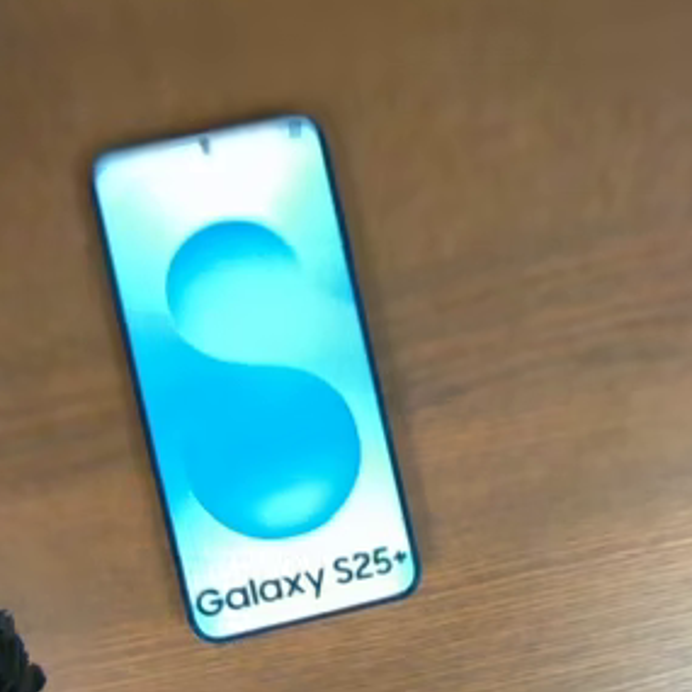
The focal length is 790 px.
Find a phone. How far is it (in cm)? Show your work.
Position in the image: (217, 200)
Edges: (200, 135), (309, 618)
Size in pixels = √((309 - 200)² + (618 - 135)²) = 495 px
Physical size ≈ 15.7 cm
Distance from the camera = focal length · physical size / size in pixels = 790 · 15.7 / 495 = 25.1 cm
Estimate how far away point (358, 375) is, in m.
0.253
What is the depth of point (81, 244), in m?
0.253
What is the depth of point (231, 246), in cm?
24.9
